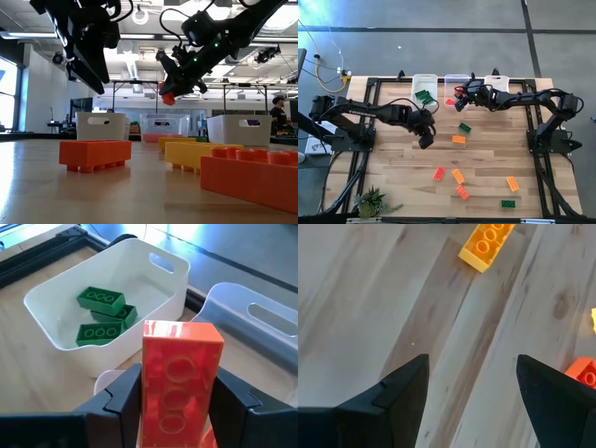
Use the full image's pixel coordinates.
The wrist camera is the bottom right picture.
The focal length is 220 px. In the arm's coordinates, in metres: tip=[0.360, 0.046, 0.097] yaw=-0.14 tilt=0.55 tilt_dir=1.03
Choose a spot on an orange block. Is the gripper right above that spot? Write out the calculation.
Orange block: at (488, 237)
Spot straight below the gripper: (440, 364)
Gap right in the image ≈ 0.045 m
Gap up in the image ≈ 0.130 m
Image right, in the arm's axes = (cos(yaw), sin(yaw)) = (cos(-0.14), sin(-0.14)) = (0.990, -0.140)
Image up, in the arm's axes = (-sin(yaw), cos(yaw)) = (0.140, 0.990)
Move = gap right × image right + gap up × image up = 0.045 × (0.990, -0.140) + 0.130 × (0.140, 0.990) = (0.063, 0.122) m
Goal = tip + move = (0.360, 0.046) + (0.063, 0.122) = (0.423, 0.168) m
Distance to move = √(0.063² + 0.122²) = 0.137 m
Lined up (within 0.02 m)? 0.137 ≥ 0.02, so no
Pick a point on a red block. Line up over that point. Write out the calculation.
Red block: at (591, 376)
Spot straight below the gripper: (440, 364)
Gap right in the image ≈ 0.159 m
Gap up in the image ≈ -0.014 m
Image right, in the arm's axes = (cos(yaw), sin(yaw)) = (cos(-0.14), sin(-0.14)) = (0.990, -0.140)
Image up, in the arm's axes = (-sin(yaw), cos(yaw)) = (0.140, 0.990)
Move = gap right × image right + gap up × image up = 0.159 × (0.990, -0.140) + (-0.014) × (0.140, 0.990) = (0.155, -0.036) m
Goal = tip + move = (0.360, 0.046) + (0.155, -0.036) = (0.515, 0.010) m
Distance to move = √(0.155² + (-0.036)²) = 0.159 m
Lined up to begin with (within 0.02 m)? 0.159 ≥ 0.02, so no
